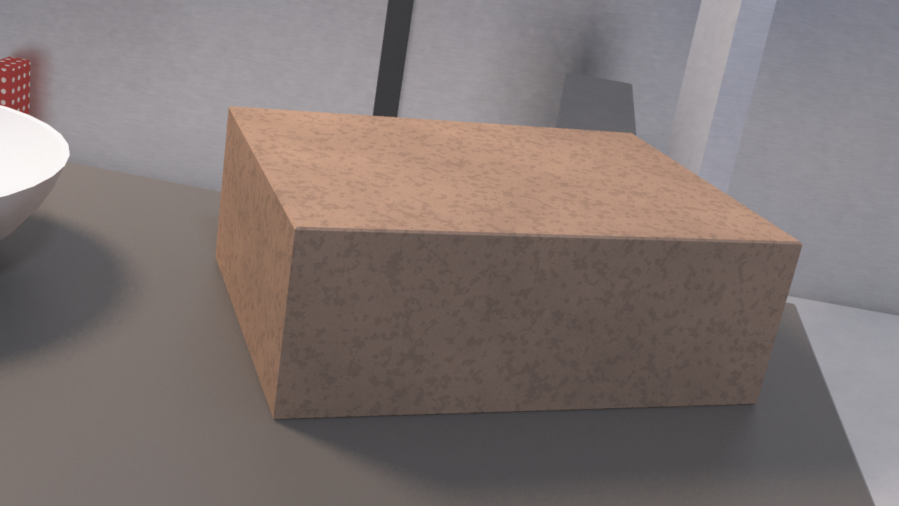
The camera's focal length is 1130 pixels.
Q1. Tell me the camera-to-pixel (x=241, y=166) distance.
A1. That's 434mm.

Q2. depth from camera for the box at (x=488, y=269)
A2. I'd say 373mm.

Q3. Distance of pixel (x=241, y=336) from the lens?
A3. Close to 423mm.

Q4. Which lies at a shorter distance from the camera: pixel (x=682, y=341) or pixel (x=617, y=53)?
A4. Going with pixel (x=682, y=341).

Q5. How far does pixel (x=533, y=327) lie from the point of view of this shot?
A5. Maybe 388mm.

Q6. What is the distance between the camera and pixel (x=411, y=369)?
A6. Roughly 379mm.

